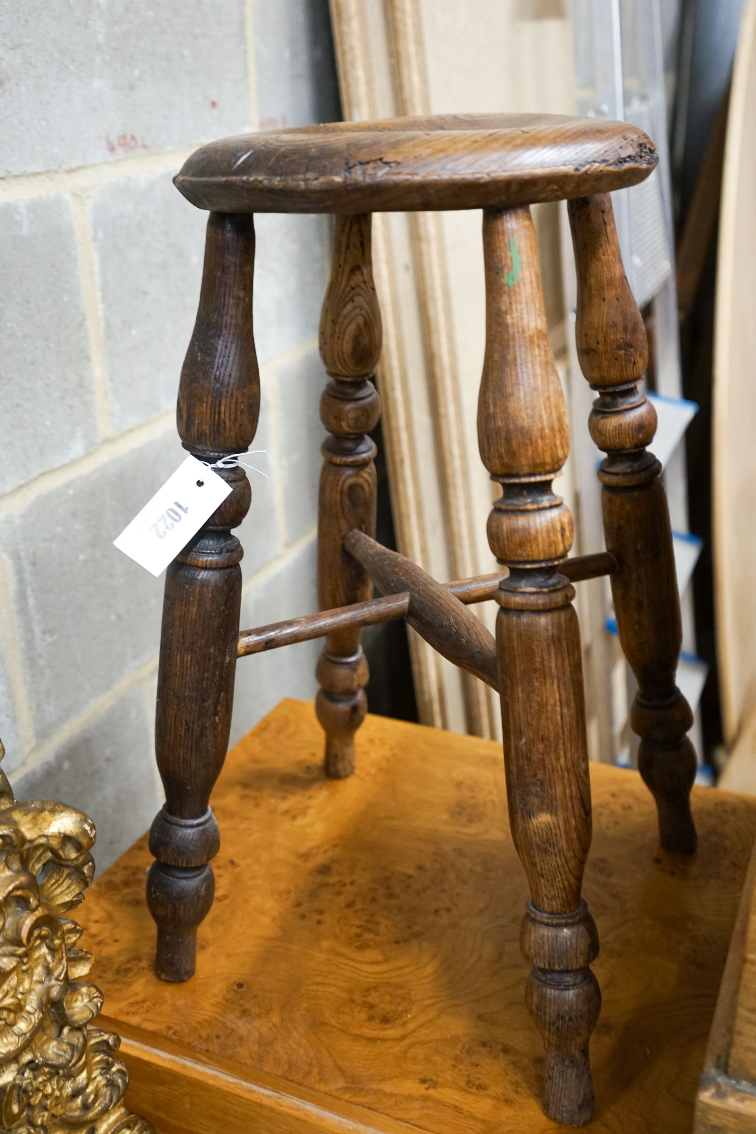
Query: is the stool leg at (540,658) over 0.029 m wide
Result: yes
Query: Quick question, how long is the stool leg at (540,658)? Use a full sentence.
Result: Based on the photo, the length of the stool leg at (540,658) is estimated at 0.468 m.
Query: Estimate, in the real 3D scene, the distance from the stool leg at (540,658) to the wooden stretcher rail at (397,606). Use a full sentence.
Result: The 3D distance between the stool leg at (540,658) and the wooden stretcher rail at (397,606) comes to 0.172 m.
